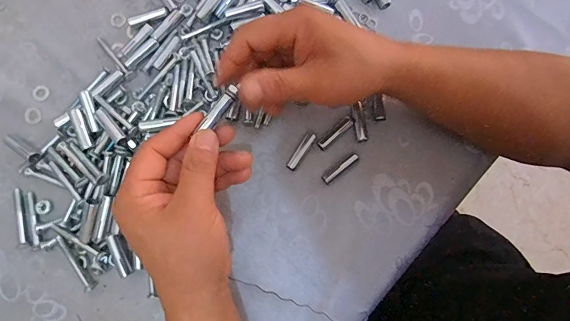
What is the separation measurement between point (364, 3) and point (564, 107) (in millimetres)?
207

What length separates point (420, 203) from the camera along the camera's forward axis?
35.6 centimetres

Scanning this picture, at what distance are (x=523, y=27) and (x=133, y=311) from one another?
0.474 meters

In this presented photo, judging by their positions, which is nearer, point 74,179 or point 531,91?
point 531,91

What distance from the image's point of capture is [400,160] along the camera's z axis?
14.23 inches

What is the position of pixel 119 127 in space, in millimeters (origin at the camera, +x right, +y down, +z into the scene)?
(-152, -30, 343)

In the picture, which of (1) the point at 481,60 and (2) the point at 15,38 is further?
(2) the point at 15,38

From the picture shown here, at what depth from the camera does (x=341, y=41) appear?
27.1 centimetres

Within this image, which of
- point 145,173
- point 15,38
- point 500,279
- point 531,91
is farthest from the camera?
point 500,279

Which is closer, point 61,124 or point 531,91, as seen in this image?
point 531,91

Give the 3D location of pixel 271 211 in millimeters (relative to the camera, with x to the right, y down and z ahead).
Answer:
(-12, 48, 350)

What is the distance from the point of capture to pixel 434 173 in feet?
1.187

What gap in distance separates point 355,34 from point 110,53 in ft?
0.816

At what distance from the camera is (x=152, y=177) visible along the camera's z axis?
263mm

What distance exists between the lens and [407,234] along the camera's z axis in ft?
1.148

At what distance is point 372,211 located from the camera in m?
0.350

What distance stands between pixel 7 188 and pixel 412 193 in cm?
38.2

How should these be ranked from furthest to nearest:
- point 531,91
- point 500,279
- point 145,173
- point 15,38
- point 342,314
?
point 500,279 → point 15,38 → point 342,314 → point 531,91 → point 145,173

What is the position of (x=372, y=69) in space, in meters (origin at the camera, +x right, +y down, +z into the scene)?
(0.065, -0.068, 0.279)

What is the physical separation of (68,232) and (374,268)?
27.7 cm

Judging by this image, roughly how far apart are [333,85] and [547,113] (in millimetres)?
187

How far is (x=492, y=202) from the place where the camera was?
1163mm

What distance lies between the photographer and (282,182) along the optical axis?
35.4 cm
